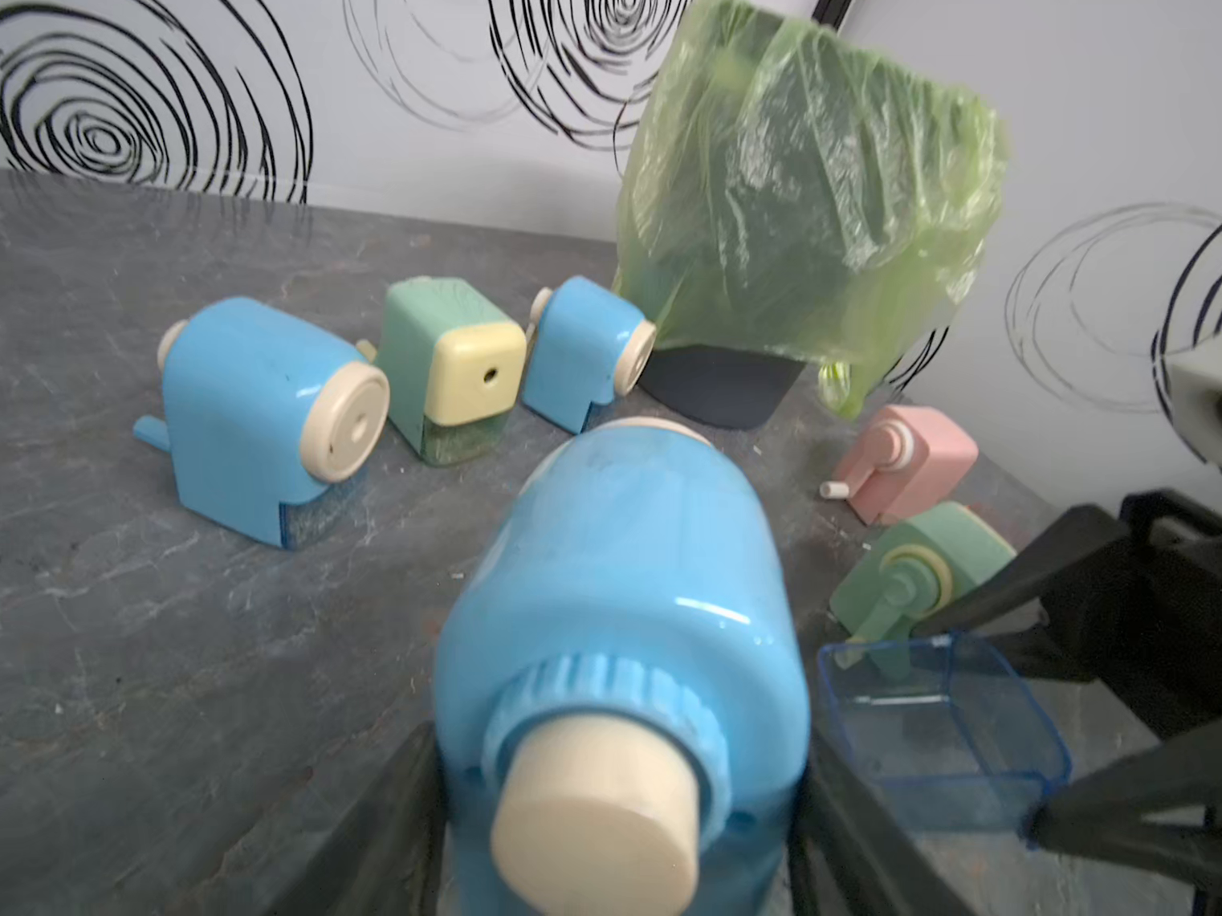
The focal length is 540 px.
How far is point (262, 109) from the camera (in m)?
0.47
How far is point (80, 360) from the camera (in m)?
0.28
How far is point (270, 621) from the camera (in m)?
0.21
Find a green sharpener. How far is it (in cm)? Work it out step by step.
Location: (920, 569)
Edge pixels: (840, 623), (983, 521)
Size in the image = sqrt((983 - 840)**2 + (623 - 521)**2) = 176 px
True size ~ 9.4 cm
Distance = focal length * true size / size in the image = 540 * 9.4 / 176 = 28.8 cm
